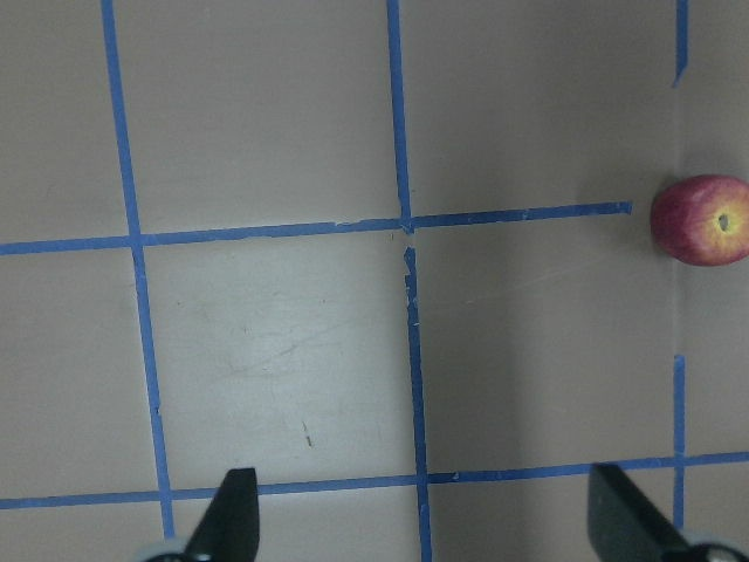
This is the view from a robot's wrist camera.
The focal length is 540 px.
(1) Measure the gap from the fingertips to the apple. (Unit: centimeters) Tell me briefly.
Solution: The gap is 36.5 cm.
